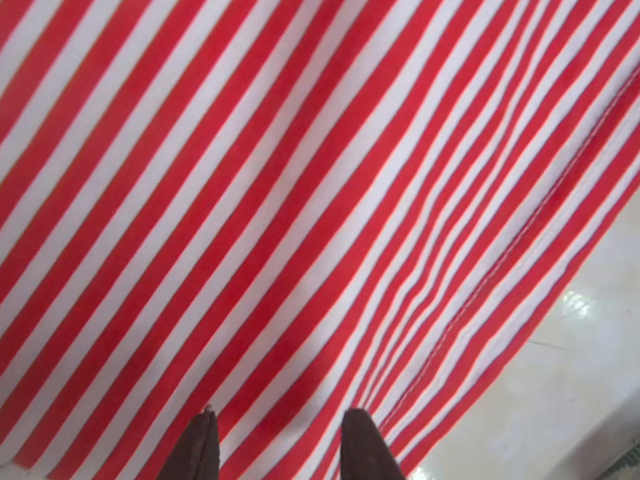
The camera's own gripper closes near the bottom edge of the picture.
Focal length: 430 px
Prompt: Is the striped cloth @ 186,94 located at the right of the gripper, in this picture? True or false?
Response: False.

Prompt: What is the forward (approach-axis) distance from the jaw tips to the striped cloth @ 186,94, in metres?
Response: 0.036 metres more.

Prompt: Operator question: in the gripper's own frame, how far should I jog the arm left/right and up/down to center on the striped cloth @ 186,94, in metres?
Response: Move the gripper 0.018 metres to the left and 0.064 metres up.

